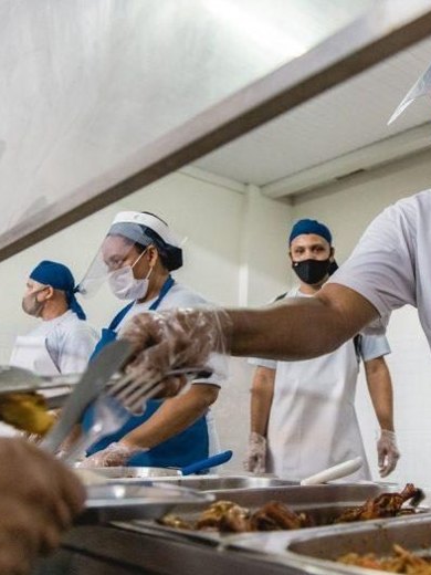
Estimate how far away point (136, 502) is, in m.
0.562
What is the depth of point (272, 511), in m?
0.720
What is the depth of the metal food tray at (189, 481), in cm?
120.3
